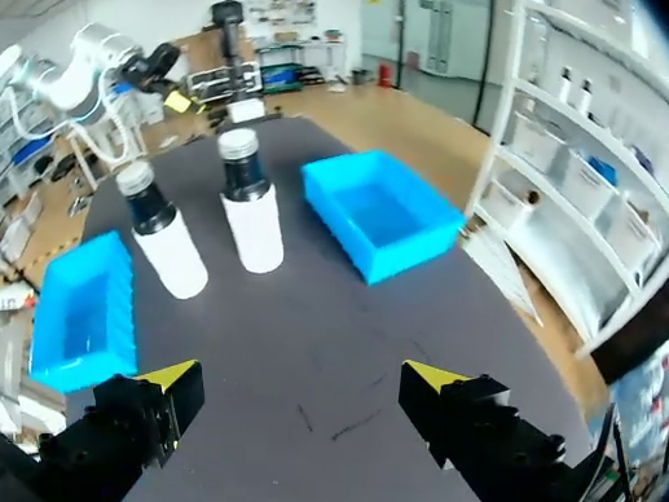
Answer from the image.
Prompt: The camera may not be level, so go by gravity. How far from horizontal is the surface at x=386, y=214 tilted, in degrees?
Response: 2°

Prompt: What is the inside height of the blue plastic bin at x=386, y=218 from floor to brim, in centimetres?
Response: 6.9 centimeters

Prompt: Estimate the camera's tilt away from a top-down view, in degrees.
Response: 42°

